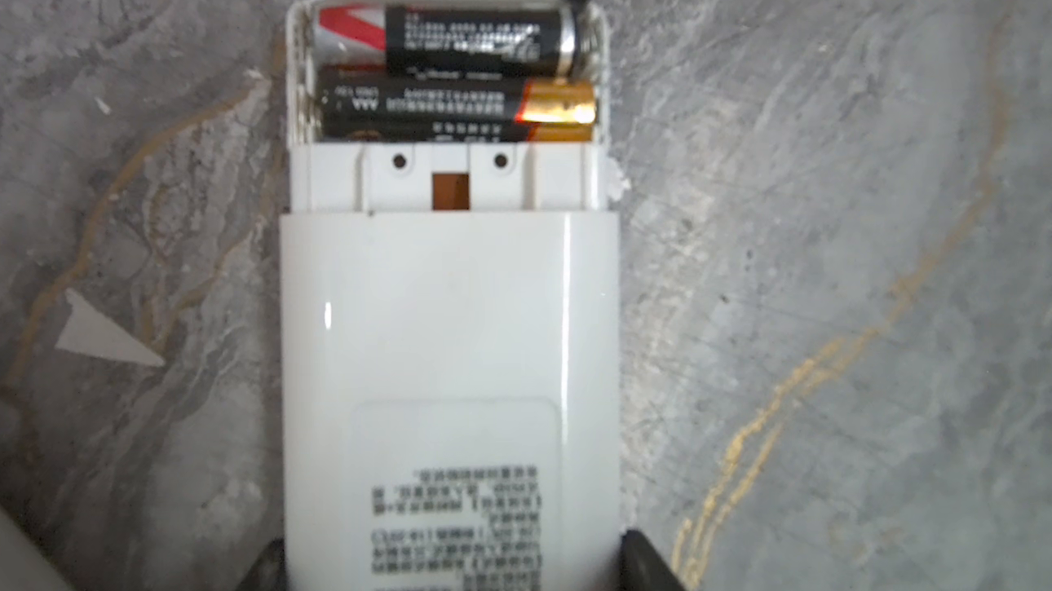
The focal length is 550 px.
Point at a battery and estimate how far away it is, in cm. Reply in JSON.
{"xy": [428, 43], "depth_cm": 8.6}
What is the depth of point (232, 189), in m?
0.098
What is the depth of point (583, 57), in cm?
8.9
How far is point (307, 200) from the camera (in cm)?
8.5
